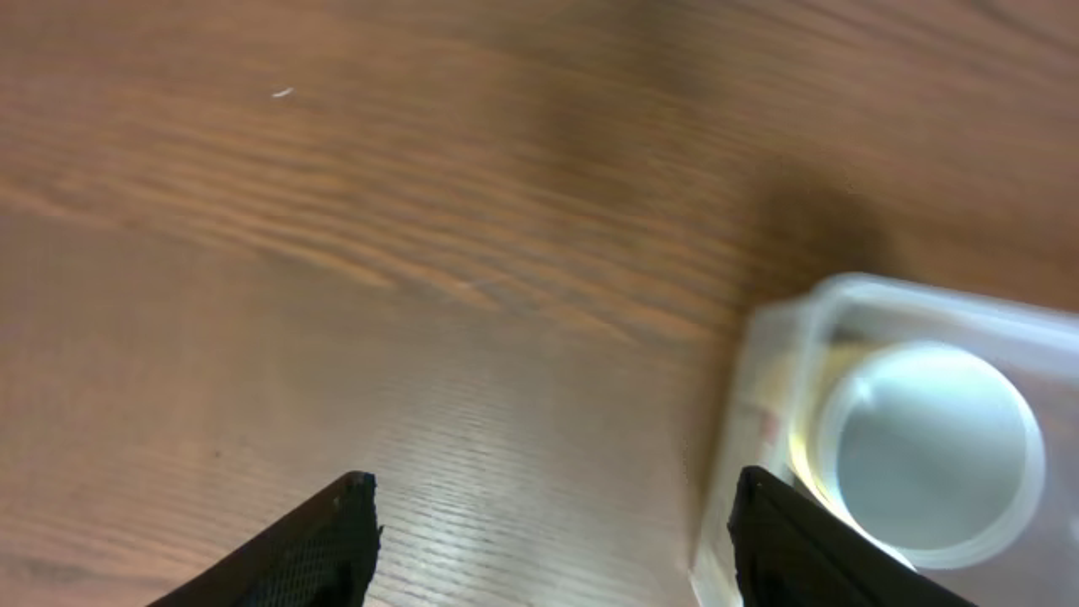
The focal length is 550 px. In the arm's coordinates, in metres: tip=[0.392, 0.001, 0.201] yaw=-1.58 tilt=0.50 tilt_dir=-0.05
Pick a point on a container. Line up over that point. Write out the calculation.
Container: pixel (870, 319)
Going straight down, the gripper lands at: (531, 380)
Gap right in the image ≈ 0.191 m
Gap up in the image ≈ 0.036 m
Image right, in the arm's axes = (cos(yaw), sin(yaw)) = (cos(-1.58), sin(-1.58)) = (-0.009, -1.000)
Image up, in the arm's axes = (-sin(yaw), cos(yaw)) = (1.000, -0.009)
Move = gap right × image right + gap up × image up = 0.191 × (-0.009, -1.000) + 0.036 × (1.000, -0.009) = (0.034, -0.191) m
New position = tip + move = (0.392, 0.001) + (0.034, -0.191) = (0.426, -0.190) m
Length of the move = √(0.034² + (-0.191)²) = 0.194 m
Lined up before moving (within 0.02 m)? 0.194 ≥ 0.02, so no
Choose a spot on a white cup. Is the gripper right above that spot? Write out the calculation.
White cup: pixel (931, 449)
Going straight down, the gripper lands at: (531, 380)
Gap right in the image ≈ 0.169 m
Gap up in the image ≈ -0.020 m
Image right, in the arm's axes = (cos(yaw), sin(yaw)) = (cos(-1.58), sin(-1.58)) = (-0.009, -1.000)
Image up, in the arm's axes = (-sin(yaw), cos(yaw)) = (1.000, -0.009)
Move = gap right × image right + gap up × image up = 0.169 × (-0.009, -1.000) + (-0.020) × (1.000, -0.009) = (-0.022, -0.169) m
New position = tip + move = (0.392, 0.001) + (-0.022, -0.169) = (0.370, -0.168) m
Length of the move = √((-0.022)² + (-0.169)²) = 0.170 m
Lined up (within 0.02 m)? 0.170 ≥ 0.02, so no
